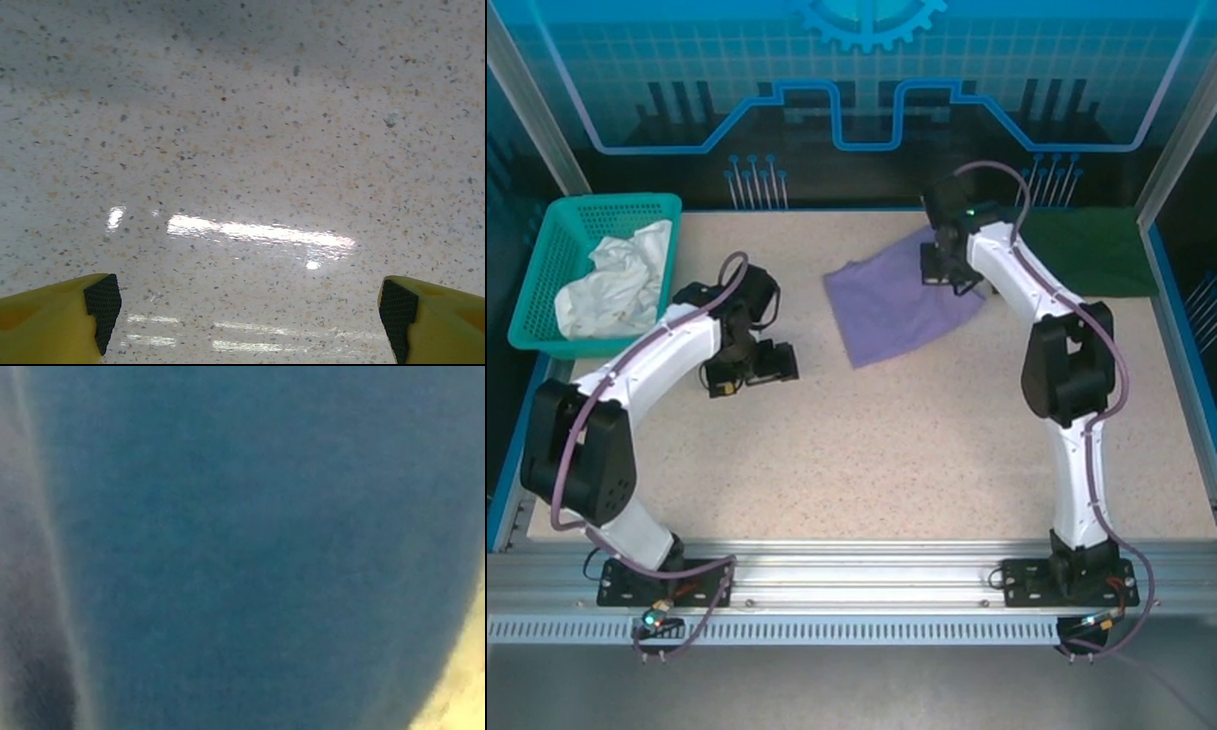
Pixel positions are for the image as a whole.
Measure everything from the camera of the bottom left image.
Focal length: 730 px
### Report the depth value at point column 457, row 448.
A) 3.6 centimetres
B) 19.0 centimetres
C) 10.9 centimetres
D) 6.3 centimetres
B) 19.0 centimetres

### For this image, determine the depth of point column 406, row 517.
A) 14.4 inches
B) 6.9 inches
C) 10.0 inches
B) 6.9 inches

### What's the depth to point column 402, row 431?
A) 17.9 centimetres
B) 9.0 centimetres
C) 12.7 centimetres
A) 17.9 centimetres

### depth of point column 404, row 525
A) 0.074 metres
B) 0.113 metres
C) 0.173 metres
C) 0.173 metres

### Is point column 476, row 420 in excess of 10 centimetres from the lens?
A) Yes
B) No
A) Yes

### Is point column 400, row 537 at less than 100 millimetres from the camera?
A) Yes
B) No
B) No

